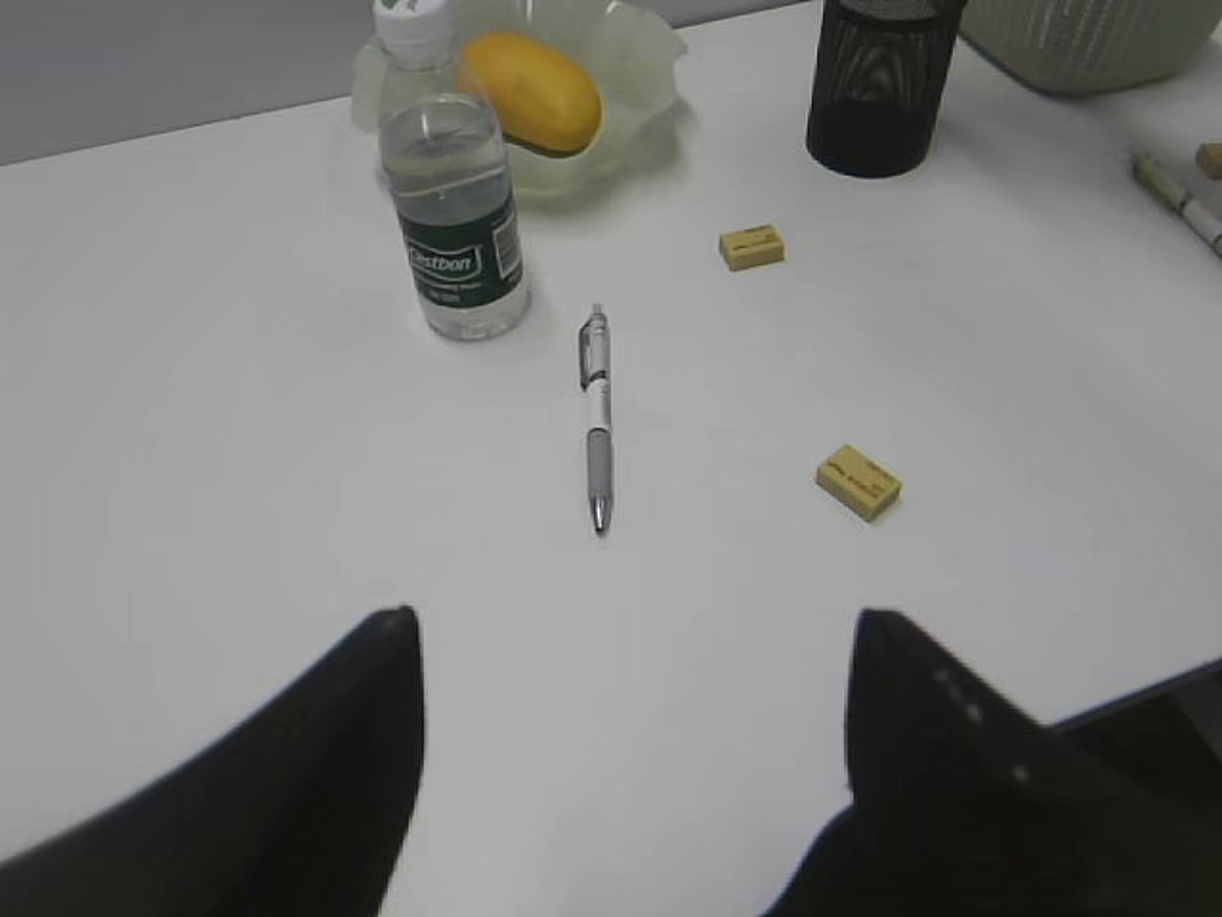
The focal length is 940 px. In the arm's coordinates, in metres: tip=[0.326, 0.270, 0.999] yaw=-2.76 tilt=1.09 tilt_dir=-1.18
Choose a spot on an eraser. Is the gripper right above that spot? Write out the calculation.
Eraser: at (858, 480)
Going straight down, the gripper lands: below the picture
Gap right in the picture ≈ 0.102 m
Gap up in the picture ≈ 0.206 m
Picture right, in the arm's axes = (cos(yaw), sin(yaw)) = (cos(-2.76), sin(-2.76)) = (-0.928, -0.372)
Picture up, in the arm's axes = (-sin(yaw), cos(yaw)) = (0.372, -0.928)
Move = gap right * picture right + gap up * picture up = 0.102 * (-0.928, -0.372) + 0.206 * (0.372, -0.928) = (-0.018, -0.229) m
Target = tip + move = (0.326, 0.270) + (-0.018, -0.229) = (0.308, 0.041) m
Distance to move = sqrt((-0.018)^2 + (-0.229)^2) = 0.230 m
Lined up (within 0.02 m)? 0.230 >= 0.02, so no
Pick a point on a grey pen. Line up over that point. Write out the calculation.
Grey pen: at (596, 415)
Going straight down, the gripper lands: below the picture
Gap right in the picture ≈ -0.017 m
Gap up in the picture ≈ 0.251 m
Picture right, in the arm's axes = (cos(yaw), sin(yaw)) = (cos(-2.76), sin(-2.76)) = (-0.928, -0.372)
Picture up, in the arm's axes = (-sin(yaw), cos(yaw)) = (0.372, -0.928)
Move = gap right * picture right + gap up * picture up = -0.017 * (-0.928, -0.372) + 0.251 * (0.372, -0.928) = (0.109, -0.227) m
Target = tip + move = (0.326, 0.270) + (0.109, -0.227) = (0.435, 0.043) m
Distance to move = sqrt(0.109^2 + (-0.227)^2) = 0.252 m
Already lined up (within 0.02 m)? 0.252 >= 0.02, so no
